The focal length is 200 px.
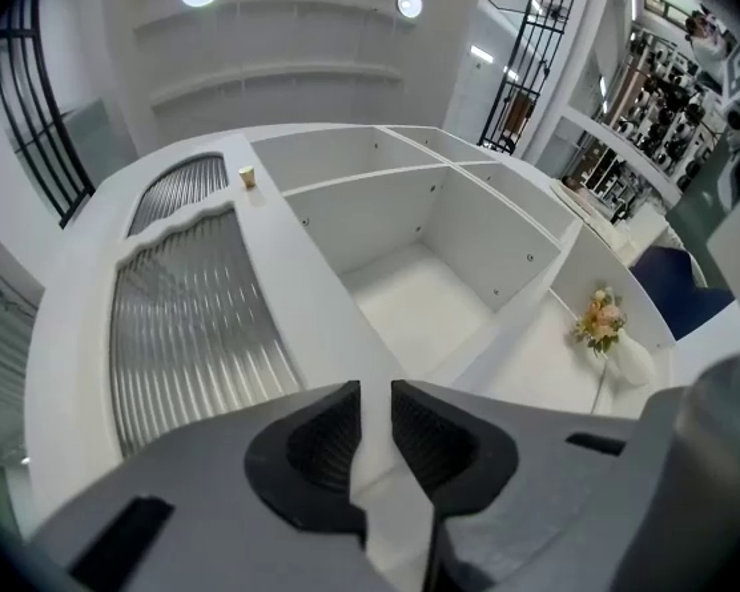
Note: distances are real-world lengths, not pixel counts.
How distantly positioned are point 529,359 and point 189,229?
2.320 feet

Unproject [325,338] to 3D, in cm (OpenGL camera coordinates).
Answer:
(-3.0, -2.9, -13.1)

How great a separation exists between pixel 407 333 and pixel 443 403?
1.161 feet

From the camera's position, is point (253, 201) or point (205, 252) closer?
point (205, 252)

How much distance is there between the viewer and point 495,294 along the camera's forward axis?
0.456 m

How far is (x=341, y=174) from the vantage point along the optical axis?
1.976ft

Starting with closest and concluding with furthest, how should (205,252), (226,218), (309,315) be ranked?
1. (309,315)
2. (205,252)
3. (226,218)

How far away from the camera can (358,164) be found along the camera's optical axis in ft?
1.982

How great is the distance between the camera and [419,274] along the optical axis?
52.1cm

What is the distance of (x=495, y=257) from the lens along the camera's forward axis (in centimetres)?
41.3

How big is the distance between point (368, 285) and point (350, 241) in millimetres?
117

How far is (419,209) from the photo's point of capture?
47.3 cm

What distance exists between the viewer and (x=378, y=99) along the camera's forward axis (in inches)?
123.04

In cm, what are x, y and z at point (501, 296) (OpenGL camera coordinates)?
(32.4, -0.3, -44.4)

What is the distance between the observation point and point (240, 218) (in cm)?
18.4

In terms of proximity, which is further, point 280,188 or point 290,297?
point 280,188

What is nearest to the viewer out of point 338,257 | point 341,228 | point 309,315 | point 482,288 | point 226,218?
point 309,315

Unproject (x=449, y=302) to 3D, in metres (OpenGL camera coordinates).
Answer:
(0.199, -0.018, -0.485)

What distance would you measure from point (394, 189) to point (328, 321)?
13.41 inches

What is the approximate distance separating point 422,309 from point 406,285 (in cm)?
7.4

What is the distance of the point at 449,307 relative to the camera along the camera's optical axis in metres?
0.476

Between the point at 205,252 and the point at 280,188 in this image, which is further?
the point at 280,188

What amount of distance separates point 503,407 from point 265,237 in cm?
21.0
